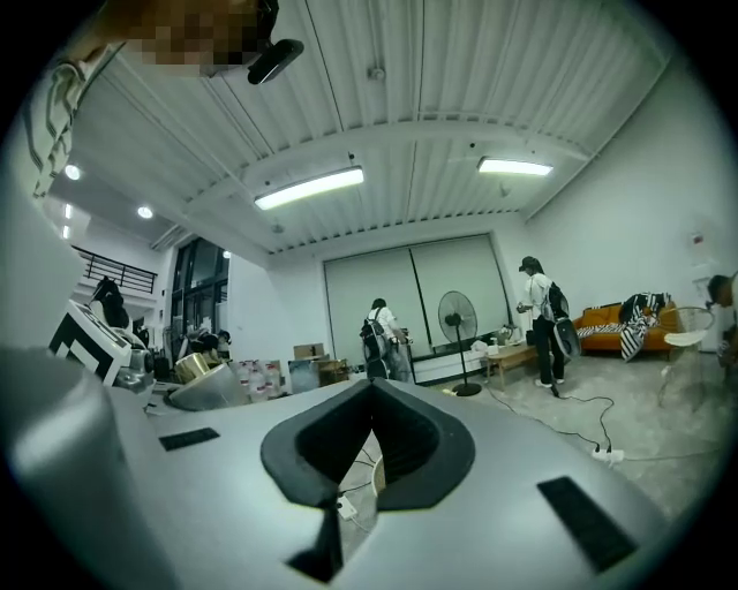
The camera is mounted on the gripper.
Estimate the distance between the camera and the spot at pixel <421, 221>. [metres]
2.98 m
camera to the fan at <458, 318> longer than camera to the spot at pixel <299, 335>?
no
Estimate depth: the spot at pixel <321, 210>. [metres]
2.28 m
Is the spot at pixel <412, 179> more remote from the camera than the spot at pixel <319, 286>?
no
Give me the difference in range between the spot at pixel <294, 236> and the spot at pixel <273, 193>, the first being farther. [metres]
1.36 m
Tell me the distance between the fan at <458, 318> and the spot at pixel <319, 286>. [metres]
2.28 m
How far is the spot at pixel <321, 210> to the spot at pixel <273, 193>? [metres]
0.93 m
